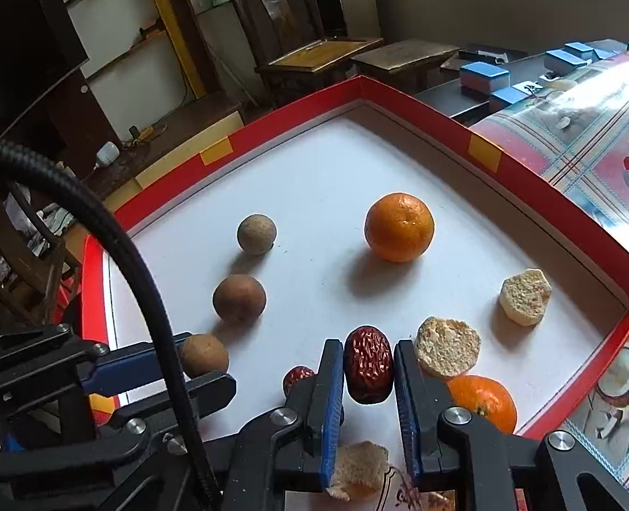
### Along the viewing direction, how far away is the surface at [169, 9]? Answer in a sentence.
The photo places the surface at [169, 9] at a depth of 126.6 centimetres.

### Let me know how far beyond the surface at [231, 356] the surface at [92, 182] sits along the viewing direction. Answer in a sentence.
The depth of the surface at [92, 182] exceeds that of the surface at [231, 356] by 136.3 centimetres.

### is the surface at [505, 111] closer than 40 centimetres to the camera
Yep.

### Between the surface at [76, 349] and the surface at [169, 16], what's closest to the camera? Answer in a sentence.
Comparing the surface at [76, 349] and the surface at [169, 16], the smaller distance from the camera belongs to the surface at [76, 349].

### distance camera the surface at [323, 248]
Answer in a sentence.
The distance between the lens and the surface at [323, 248] is 18.8 centimetres.

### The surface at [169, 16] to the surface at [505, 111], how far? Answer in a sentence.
Measured point to point, the surface at [169, 16] and the surface at [505, 111] are 178.6 centimetres apart.

